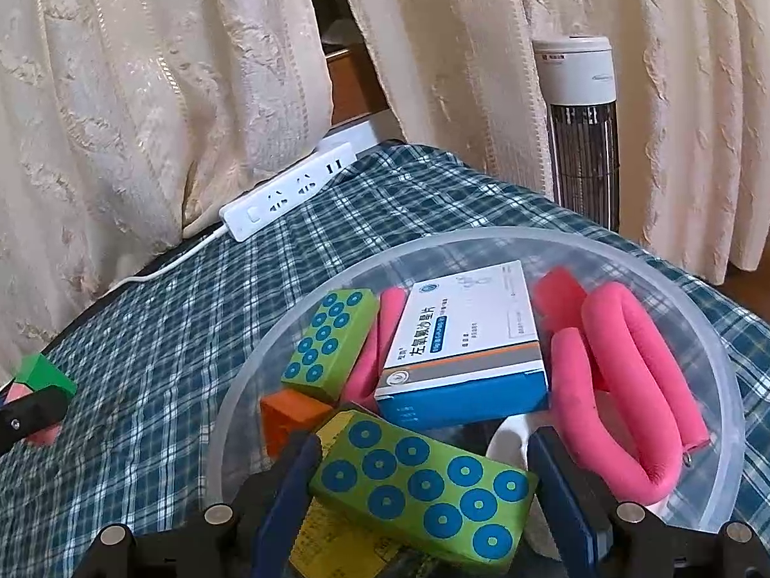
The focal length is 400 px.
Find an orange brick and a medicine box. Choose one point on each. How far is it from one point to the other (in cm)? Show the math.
Orange brick: at (288, 411), depth: about 16.0 cm
Medicine box: at (465, 359), depth: about 14.7 cm
Gap across the image: about 7.8 cm
Depth gap = 16.0 - 14.7 = 1.3 cm
Straight-line distance = sqrt(gap across the image^2 + depth gap^2) = sqrt(7.8^2 + 1.3^2) = 7.9 cm
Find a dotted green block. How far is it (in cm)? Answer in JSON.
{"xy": [444, 501], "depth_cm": 9.9}
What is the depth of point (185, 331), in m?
0.309
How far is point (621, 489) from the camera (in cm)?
9.9
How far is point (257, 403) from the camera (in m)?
0.188
